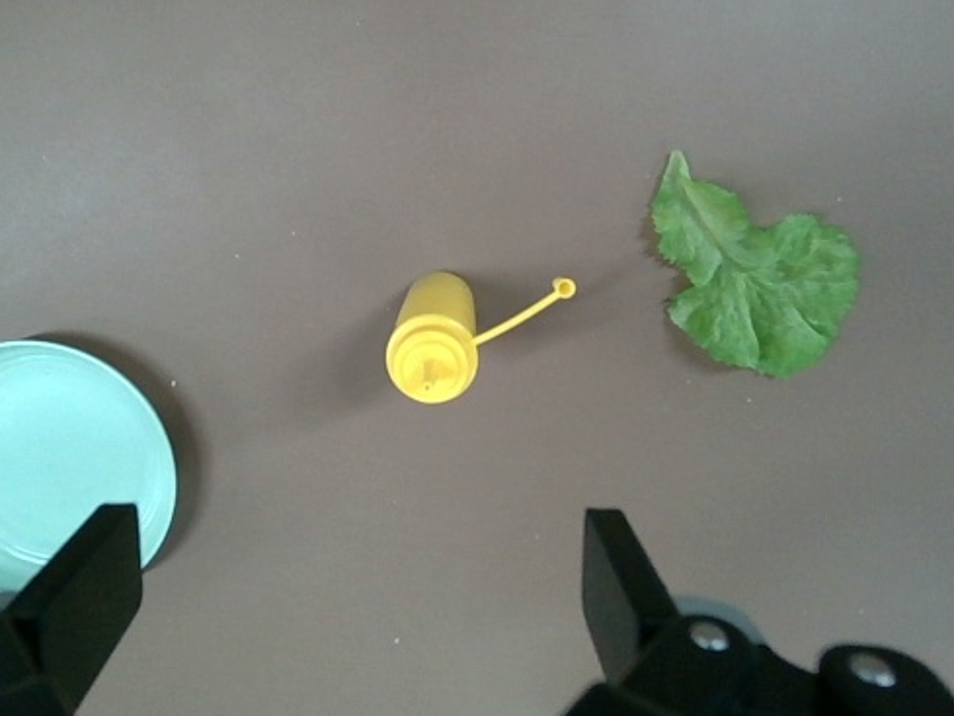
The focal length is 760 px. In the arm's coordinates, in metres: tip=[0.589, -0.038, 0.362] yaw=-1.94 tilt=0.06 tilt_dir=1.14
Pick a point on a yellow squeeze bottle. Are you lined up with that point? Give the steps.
Yellow squeeze bottle: pixel (434, 346)
Where the gripper would land: (421, 310)
Error right in the image ~ 0.008 m
Error up in the image ~ -0.013 m
Image right, in the arm's axes = (cos(yaw), sin(yaw)) = (cos(-1.94), sin(-1.94)) = (-0.361, -0.933)
Image up, in the arm's axes = (-sin(yaw), cos(yaw)) = (0.933, -0.361)
Move = error right * image right + error up * image up = 0.008 * (-0.361, -0.933) + (-0.013) * (0.933, -0.361) = (-0.015, -0.003) m
New position = tip + move = (0.589, -0.038) + (-0.015, -0.003) = (0.574, -0.041) m
Length of the move = sqrt((-0.015)**2 + (-0.003)**2) = 0.015 m
Lined up (within 0.02 m)? 0.015 < 0.02, so yes
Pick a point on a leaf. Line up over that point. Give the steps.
Leaf: pixel (767, 301)
Where the gripper would land: (421, 310)
Error right in the image ~ 0.228 m
Error up in the image ~ -0.016 m
Image right, in the arm's axes = (cos(yaw), sin(yaw)) = (cos(-1.94), sin(-1.94)) = (-0.361, -0.933)
Image up, in the arm's axes = (-sin(yaw), cos(yaw)) = (0.933, -0.361)
Move = error right * image right + error up * image up = 0.228 * (-0.361, -0.933) + (-0.016) * (0.933, -0.361) = (-0.097, -0.207) m
New position = tip + move = (0.589, -0.038) + (-0.097, -0.207) = (0.492, -0.245) m
Length of the move = sqrt((-0.097)**2 + (-0.207)**2) = 0.229 m
Lined up already (within 0.02 m)? 0.229 >= 0.02, so no
